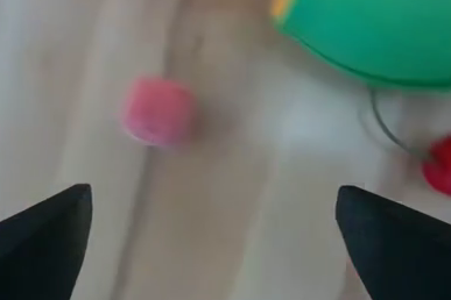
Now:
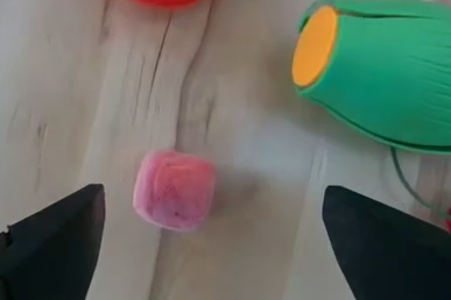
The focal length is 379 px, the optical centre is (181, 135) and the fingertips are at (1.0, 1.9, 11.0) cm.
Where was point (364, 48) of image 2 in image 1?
out of view
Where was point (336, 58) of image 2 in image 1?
out of view
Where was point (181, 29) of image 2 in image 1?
out of view
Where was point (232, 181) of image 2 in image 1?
[214, 112]
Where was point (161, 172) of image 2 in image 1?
[145, 99]
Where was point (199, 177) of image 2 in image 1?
[178, 101]
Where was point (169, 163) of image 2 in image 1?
[152, 91]
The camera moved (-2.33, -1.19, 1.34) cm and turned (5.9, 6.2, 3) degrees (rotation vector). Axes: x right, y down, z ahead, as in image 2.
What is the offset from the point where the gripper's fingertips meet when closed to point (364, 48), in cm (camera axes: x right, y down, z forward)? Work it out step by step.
Same point in image 1: out of view, so can't triangulate
Estimated depth: about 11.3 cm
Right of the camera = (x - centre x) * depth / focal length = (364 - 181) * 11.3 / 379 = 5.5 cm
Down from the camera = (y - centre y) * depth / focal length = (48 - 135) * 11.3 / 379 = -2.6 cm
Offset = (right, down, depth) - fingertips = (5.5, -2.6, 11.3) - (1.0, 1.9, 11.0) = (4.5, -4.5, 0.3) cm
Would closing now pinch that exact spot? no
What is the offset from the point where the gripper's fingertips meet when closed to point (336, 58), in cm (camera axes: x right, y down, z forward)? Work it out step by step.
Same point in image 1: out of view, so can't triangulate
Estimated depth: about 11.3 cm
Right of the camera = (x - centre x) * depth / focal length = (336 - 181) * 11.3 / 379 = 4.6 cm
Down from the camera = (y - centre y) * depth / focal length = (58 - 135) * 11.3 / 379 = -2.3 cm
Offset = (right, down, depth) - fingertips = (4.6, -2.3, 11.3) - (1.0, 1.9, 11.0) = (3.6, -4.2, 0.3) cm
Would closing now pinch that exact spot? no
